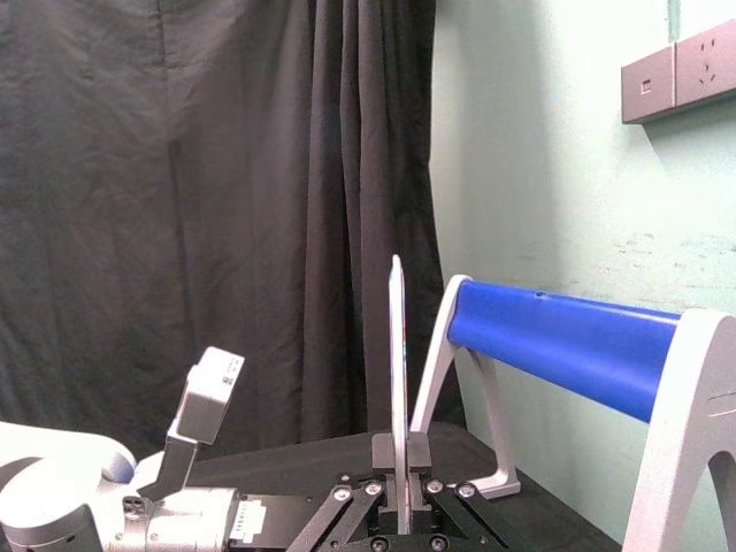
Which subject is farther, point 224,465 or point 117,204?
point 117,204

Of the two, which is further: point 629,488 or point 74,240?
point 74,240

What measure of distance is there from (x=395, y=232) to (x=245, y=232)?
1.419 feet

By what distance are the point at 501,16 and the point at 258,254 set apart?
79.0 centimetres

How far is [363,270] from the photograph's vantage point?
916mm

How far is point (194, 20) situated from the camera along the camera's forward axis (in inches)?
43.96

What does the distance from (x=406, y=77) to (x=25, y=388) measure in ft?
4.08

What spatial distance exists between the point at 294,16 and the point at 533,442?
1154mm

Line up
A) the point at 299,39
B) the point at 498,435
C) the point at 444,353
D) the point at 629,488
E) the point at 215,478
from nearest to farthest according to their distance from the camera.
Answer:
the point at 444,353 < the point at 498,435 < the point at 215,478 < the point at 629,488 < the point at 299,39

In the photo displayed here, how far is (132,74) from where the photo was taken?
1128mm

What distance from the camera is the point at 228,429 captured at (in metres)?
1.18

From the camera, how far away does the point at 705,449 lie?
0.825 ft

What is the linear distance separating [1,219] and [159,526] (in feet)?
4.03

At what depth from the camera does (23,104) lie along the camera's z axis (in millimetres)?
1139

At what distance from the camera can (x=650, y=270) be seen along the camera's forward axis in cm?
69.8

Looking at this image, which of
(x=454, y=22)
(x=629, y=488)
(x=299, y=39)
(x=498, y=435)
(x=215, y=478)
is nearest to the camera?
(x=498, y=435)

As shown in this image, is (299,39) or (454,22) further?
(454,22)

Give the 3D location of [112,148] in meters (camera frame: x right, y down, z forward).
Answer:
(-0.662, -0.342, 1.142)

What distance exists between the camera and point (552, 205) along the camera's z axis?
89.2 cm

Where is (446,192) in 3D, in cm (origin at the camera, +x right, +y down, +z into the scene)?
(21.0, -25.7, 128.4)

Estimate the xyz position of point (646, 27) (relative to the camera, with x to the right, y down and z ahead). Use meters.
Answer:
(0.409, -0.383, 0.669)

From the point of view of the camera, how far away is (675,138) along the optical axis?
64.2cm

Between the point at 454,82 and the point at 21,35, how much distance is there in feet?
3.63
